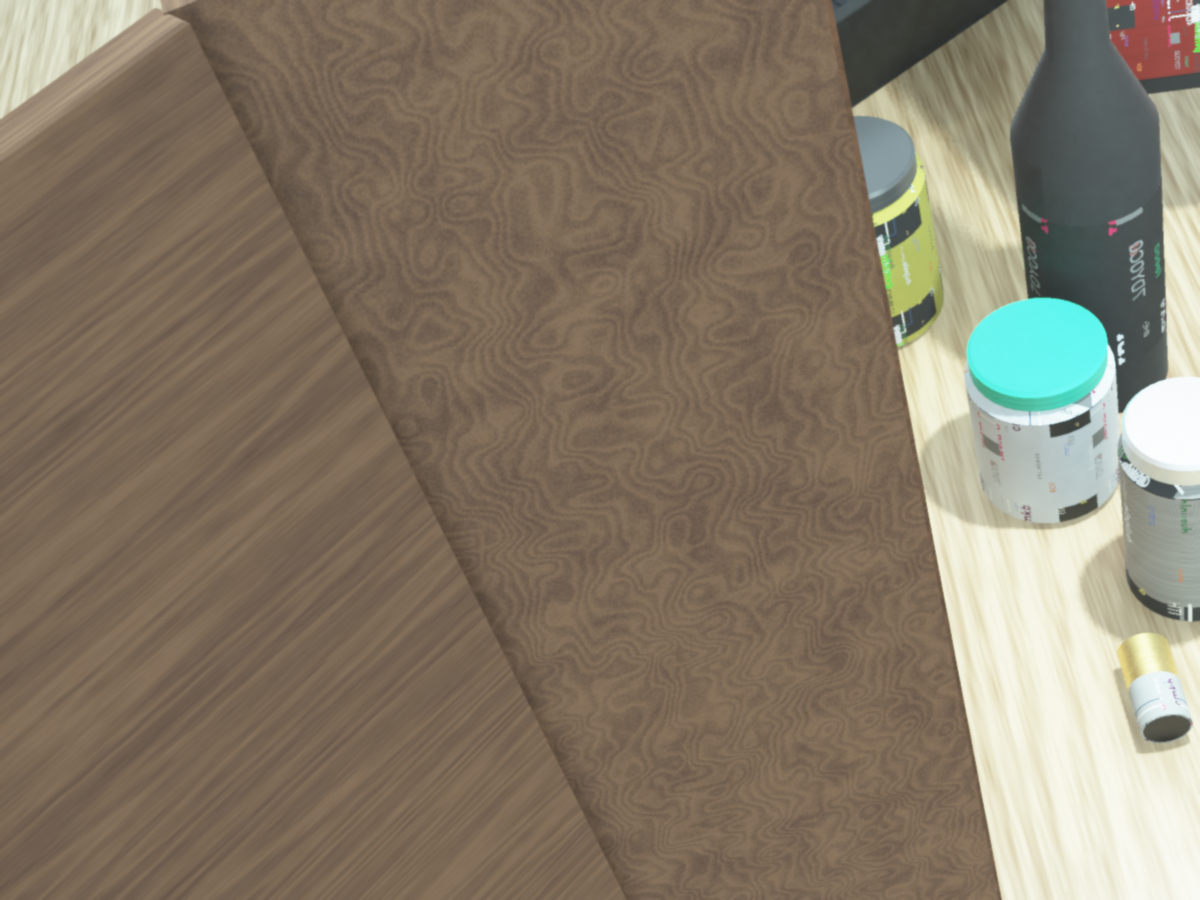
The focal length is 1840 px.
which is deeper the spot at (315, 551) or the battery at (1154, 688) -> That's the battery at (1154, 688).
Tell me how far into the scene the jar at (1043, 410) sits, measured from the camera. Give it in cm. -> I'd estimate 95.8 cm.
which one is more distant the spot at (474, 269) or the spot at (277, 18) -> The spot at (474, 269).
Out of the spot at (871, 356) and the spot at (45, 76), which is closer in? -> The nearer one is the spot at (871, 356).
